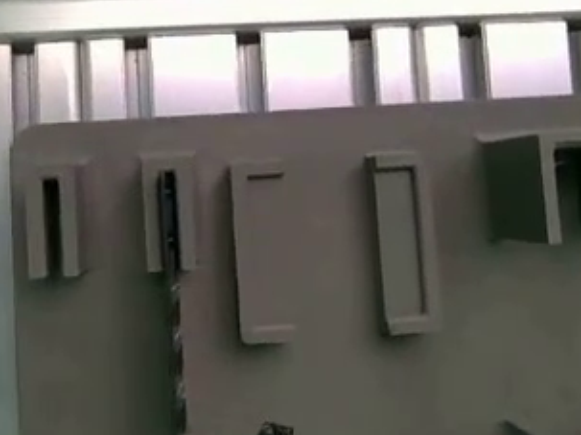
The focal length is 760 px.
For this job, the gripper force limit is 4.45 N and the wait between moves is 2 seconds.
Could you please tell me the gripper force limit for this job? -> 4.45 N
how far away is the grey holder block @ (334, 411) from the point at (58, 167)
Measure in centimetres. -> 12.2 centimetres
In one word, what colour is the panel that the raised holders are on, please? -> Grey
Which one's nearer, the grey holder block @ (334, 411) or the point at (58, 167)? -> The point at (58, 167)
Are the camera and the point at (386, 219) more than 50 centimetres apart? -> No
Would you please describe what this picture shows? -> A grey panel with several raised rectangular holders, one with a dark, thin item hanging down from it, stands in front of a ribbed, shiny metallic-looking background.
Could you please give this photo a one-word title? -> Holders
